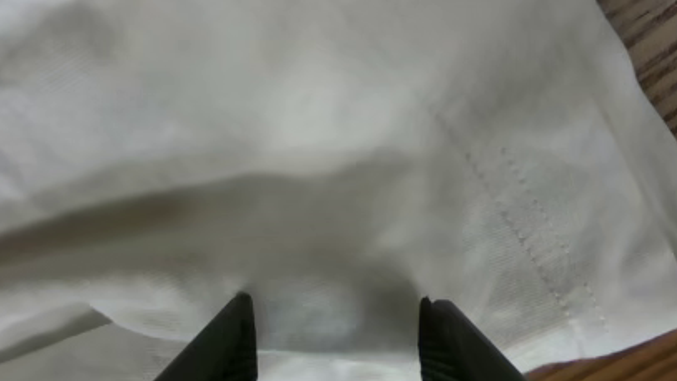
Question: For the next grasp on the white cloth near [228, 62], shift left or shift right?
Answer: Left

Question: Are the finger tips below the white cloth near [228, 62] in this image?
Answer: Yes

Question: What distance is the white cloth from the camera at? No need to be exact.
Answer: 10 centimetres

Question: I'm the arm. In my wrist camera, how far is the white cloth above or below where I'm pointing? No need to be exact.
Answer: 4 centimetres up

